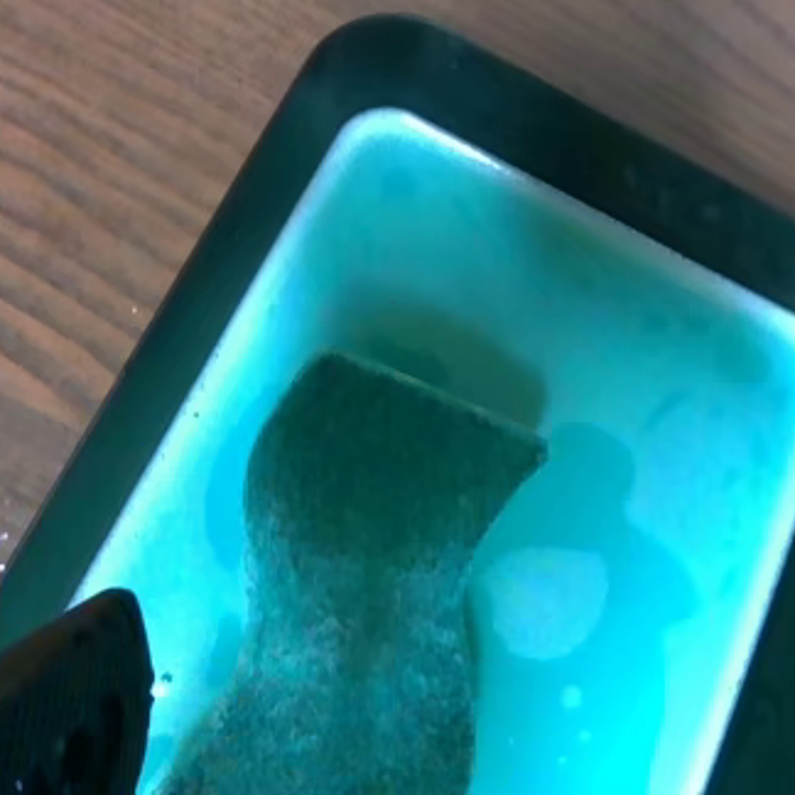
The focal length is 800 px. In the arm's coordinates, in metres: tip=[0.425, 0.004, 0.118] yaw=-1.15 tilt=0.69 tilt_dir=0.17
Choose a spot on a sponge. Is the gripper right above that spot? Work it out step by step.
Sponge: at (388, 472)
Where the gripper would land: (392, 580)
Offset right in the image ≈ -0.002 m
Offset up in the image ≈ 0.025 m
Image right, in the arm's axes = (cos(yaw), sin(yaw)) = (cos(-1.15), sin(-1.15)) = (0.408, -0.913)
Image up, in the arm's axes = (-sin(yaw), cos(yaw)) = (0.913, 0.408)
Move = offset right · image right + offset up · image up = -0.002 · (0.408, -0.913) + 0.025 · (0.913, 0.408) = (0.022, 0.012) m
New position = tip + move = (0.425, 0.004) + (0.022, 0.012) = (0.447, 0.016) m
Distance to move = √(0.022² + 0.012²) = 0.025 m
Lined up (within 0.02 m)? 0.025 ≥ 0.02, so no
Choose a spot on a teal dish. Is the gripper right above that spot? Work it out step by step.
Teal dish: at (460, 234)
Where the gripper would land: (392, 580)
Offset right in the image ≈ 0.018 m
Offset up in the image ≈ 0.095 m
Image right, in the arm's axes = (cos(yaw), sin(yaw)) = (cos(-1.15), sin(-1.15)) = (0.408, -0.913)
Image up, in the arm's axes = (-sin(yaw), cos(yaw)) = (0.913, 0.408)
Move = offset right · image right + offset up · image up = 0.018 · (0.408, -0.913) + 0.095 · (0.913, 0.408) = (0.094, 0.022) m
New position = tip + move = (0.425, 0.004) + (0.094, 0.022) = (0.519, 0.026) m
Distance to move = √(0.094² + 0.022²) = 0.097 m
Lined up (within 0.02 m)? 0.097 ≥ 0.02, so no
